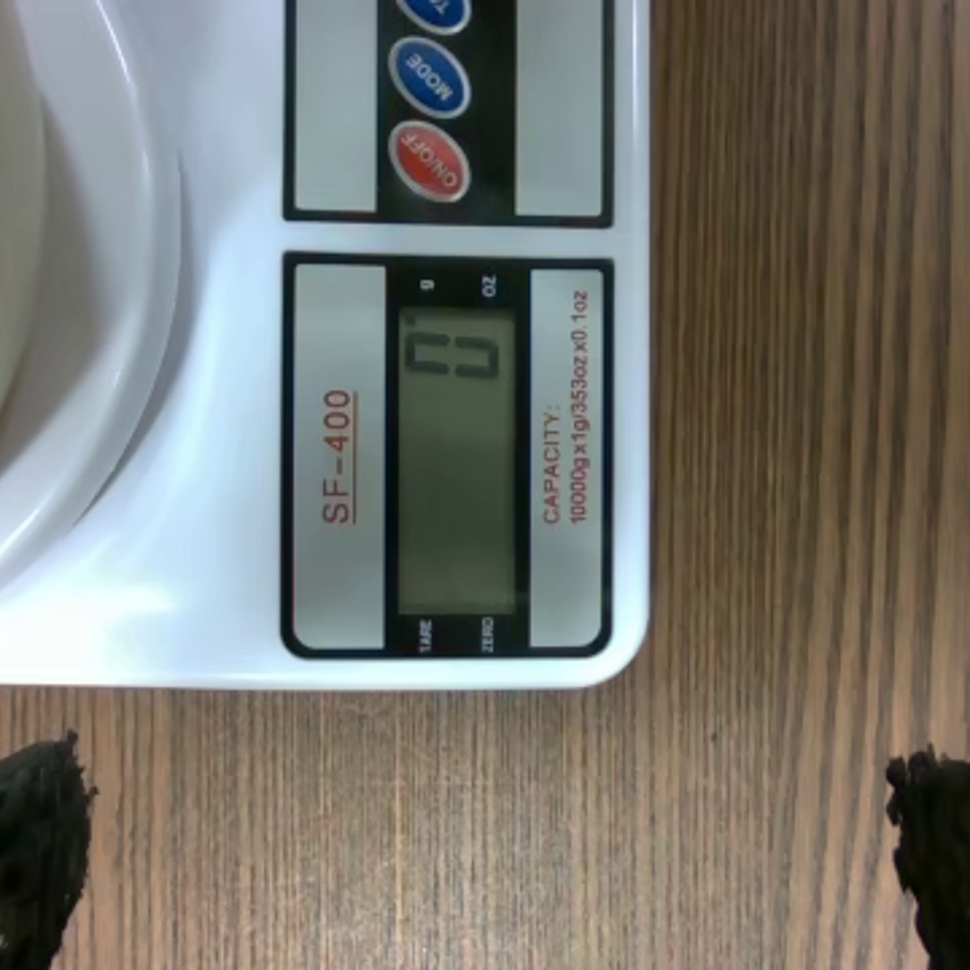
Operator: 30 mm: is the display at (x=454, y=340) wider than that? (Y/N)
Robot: N
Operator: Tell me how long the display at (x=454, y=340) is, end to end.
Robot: 51 mm
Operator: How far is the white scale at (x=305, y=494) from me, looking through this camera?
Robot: 146 mm
